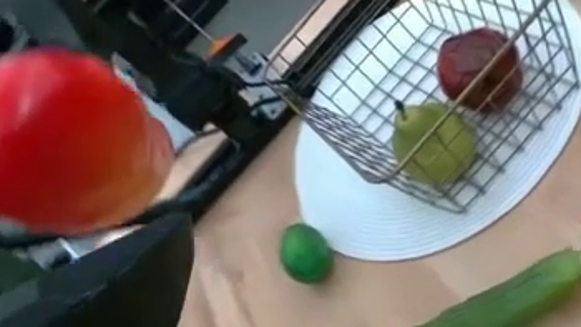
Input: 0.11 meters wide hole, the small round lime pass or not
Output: Yes
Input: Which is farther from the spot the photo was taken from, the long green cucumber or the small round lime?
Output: small round lime
